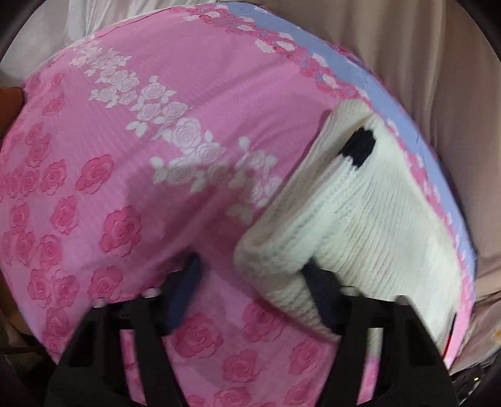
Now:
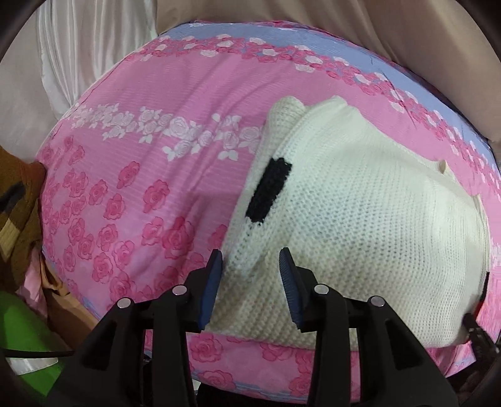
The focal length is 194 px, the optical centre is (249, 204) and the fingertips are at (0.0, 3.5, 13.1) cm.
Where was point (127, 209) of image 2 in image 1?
[80, 227]
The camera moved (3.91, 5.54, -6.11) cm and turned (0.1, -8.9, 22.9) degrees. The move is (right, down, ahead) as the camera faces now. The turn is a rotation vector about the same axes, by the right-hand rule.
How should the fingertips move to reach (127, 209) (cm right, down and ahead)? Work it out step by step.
Match in image 1: (80, 227)
Lens distortion: too large to triangulate
Depth by eye ≈ 17.6 cm
Right of the camera ≈ -12.8 cm
Down from the camera ≈ 0.5 cm
From the fingertips = (right, down, depth) − fingertips = (-12.8, 0.5, 17.6) − (0.0, 3.5, 13.1) = (-12.8, -3.0, 4.5) cm
If I closed now, would that point be between the fingertips? no
